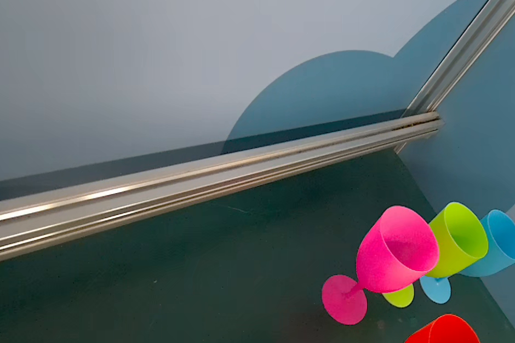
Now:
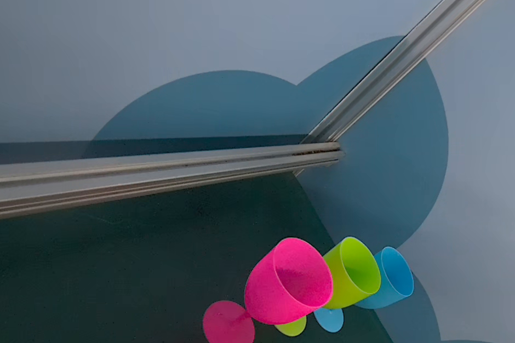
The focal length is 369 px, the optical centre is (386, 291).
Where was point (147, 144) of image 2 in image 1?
[268, 138]
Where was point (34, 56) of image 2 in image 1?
[181, 69]
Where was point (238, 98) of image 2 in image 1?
[339, 80]
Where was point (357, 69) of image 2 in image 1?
[453, 27]
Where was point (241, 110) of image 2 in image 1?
[343, 92]
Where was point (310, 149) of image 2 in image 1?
[410, 122]
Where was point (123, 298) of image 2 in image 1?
[258, 274]
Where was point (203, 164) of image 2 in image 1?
[314, 148]
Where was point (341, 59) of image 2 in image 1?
[436, 18]
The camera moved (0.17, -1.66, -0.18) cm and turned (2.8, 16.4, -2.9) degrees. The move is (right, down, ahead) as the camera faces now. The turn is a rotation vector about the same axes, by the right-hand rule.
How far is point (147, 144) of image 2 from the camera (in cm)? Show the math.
In image 1: (268, 138)
Lens distortion: small, but non-square pixels can throw off triangulation
Depth ≈ 45.4 cm
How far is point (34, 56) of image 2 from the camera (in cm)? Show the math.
In image 1: (181, 69)
Lens distortion: small, but non-square pixels can throw off triangulation
Depth ≈ 27.7 cm
